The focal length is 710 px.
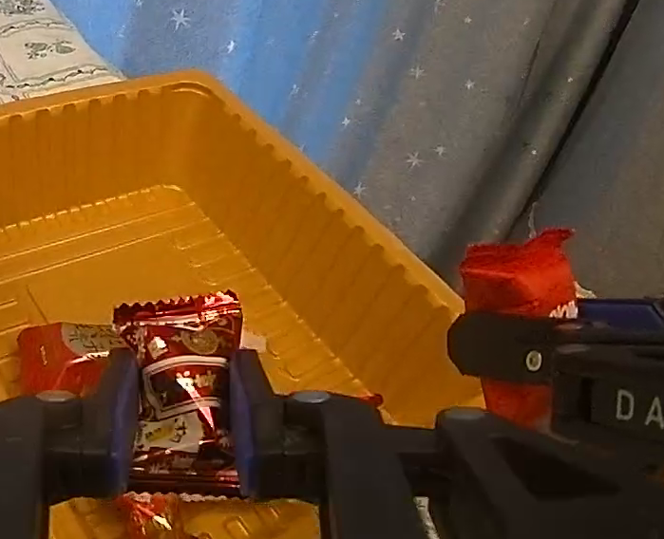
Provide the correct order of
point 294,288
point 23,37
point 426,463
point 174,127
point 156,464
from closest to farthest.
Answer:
point 426,463 < point 156,464 < point 294,288 < point 174,127 < point 23,37

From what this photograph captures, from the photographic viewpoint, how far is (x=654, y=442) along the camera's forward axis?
0.407 feet

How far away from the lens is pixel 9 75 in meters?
0.46

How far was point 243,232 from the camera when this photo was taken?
40.5 cm

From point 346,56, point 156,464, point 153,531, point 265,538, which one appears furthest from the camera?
point 346,56

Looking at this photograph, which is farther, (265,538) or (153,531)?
(265,538)

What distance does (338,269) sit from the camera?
36.7 cm

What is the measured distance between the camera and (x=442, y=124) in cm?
116.2

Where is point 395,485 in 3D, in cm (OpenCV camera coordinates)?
(0.8, 2.5, 8.1)

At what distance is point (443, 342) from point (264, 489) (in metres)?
0.24

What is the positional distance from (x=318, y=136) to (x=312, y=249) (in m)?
0.85

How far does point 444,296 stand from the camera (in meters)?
0.33

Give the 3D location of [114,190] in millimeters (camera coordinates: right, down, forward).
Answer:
(-128, -46, 404)

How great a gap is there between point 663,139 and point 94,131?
0.93 m

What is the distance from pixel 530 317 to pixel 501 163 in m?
1.16

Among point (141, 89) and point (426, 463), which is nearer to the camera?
point (426, 463)

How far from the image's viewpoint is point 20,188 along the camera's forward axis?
1.168ft

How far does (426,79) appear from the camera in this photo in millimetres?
1117

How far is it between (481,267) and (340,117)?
39.87 inches

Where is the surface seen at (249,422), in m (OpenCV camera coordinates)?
(-0.012, 0.024, 0.107)

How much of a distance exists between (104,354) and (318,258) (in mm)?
130

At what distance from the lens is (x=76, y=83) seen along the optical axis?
46.8cm

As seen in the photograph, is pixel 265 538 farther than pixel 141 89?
No
